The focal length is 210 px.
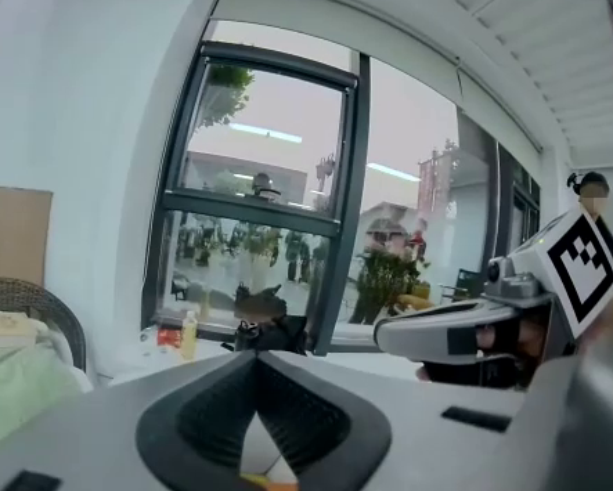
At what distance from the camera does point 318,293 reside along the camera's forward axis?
111.5cm

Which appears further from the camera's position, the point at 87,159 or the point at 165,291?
the point at 165,291

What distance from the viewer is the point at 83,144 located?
43.6cm

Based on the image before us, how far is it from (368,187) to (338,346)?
0.90m

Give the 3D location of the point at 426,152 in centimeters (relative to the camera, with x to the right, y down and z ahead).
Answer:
(82.1, -60.9, 130.7)

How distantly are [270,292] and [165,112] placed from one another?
3.273 ft

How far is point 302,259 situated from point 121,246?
2.755 ft

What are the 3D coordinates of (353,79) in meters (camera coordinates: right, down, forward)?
(0.306, -0.928, 1.031)

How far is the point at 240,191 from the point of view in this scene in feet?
3.09

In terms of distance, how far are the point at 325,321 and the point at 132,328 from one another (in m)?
0.92

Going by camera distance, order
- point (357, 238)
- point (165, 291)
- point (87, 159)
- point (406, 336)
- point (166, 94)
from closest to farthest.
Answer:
1. point (406, 336)
2. point (87, 159)
3. point (166, 94)
4. point (165, 291)
5. point (357, 238)

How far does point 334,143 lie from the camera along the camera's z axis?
3.502ft

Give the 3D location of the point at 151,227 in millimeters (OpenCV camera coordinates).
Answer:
(-670, -86, 750)

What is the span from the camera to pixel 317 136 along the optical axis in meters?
1.04

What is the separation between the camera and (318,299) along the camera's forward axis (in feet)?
3.63

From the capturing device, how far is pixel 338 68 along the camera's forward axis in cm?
100.5

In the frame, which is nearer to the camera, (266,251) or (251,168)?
(251,168)

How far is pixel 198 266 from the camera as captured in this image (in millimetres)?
961

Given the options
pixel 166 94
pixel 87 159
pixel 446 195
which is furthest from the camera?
pixel 446 195

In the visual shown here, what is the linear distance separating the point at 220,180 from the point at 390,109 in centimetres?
110.4

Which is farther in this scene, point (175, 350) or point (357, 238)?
point (357, 238)

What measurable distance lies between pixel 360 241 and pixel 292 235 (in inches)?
15.23

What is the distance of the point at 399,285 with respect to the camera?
4.401ft
